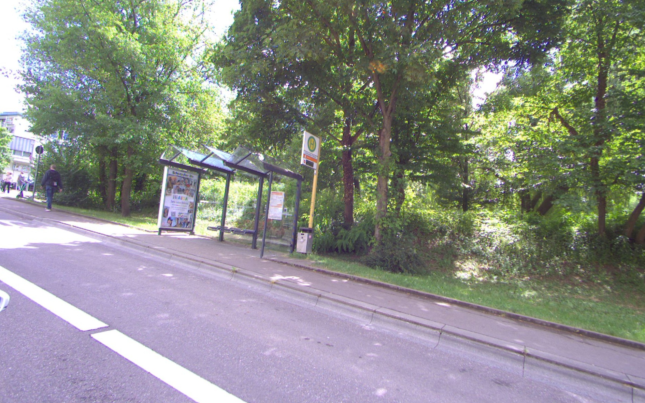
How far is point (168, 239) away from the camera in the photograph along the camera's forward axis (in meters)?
10.2

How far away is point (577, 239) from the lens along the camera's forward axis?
11595mm

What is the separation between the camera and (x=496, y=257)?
438 inches

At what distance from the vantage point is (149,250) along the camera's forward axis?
8146 mm

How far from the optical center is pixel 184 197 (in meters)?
11.9

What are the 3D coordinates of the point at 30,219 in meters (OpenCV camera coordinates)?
(-10.16, 0.60, 11.81)

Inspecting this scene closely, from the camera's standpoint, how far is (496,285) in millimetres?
9200

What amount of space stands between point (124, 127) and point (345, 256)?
10187 mm

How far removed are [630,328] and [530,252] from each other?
5.58 m

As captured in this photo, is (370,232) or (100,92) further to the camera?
(100,92)

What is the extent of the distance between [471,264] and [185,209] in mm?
9907

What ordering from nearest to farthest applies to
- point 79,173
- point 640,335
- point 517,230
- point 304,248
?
1. point 640,335
2. point 304,248
3. point 517,230
4. point 79,173

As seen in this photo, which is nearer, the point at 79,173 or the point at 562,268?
the point at 562,268

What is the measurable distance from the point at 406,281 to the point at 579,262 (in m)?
6.68

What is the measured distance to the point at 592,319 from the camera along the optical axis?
234 inches

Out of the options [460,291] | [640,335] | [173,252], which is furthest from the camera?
[173,252]

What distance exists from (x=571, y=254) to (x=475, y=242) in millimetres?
2837

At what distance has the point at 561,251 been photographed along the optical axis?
10886 millimetres

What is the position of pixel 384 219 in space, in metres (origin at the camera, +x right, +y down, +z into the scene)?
(1.77, 0.51, 9.62)

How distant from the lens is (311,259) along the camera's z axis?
9.29 metres

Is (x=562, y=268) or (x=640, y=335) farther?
(x=562, y=268)

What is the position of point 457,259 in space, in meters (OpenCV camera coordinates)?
(4.59, 1.89, 11.35)

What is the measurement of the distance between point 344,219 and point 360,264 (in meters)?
5.28
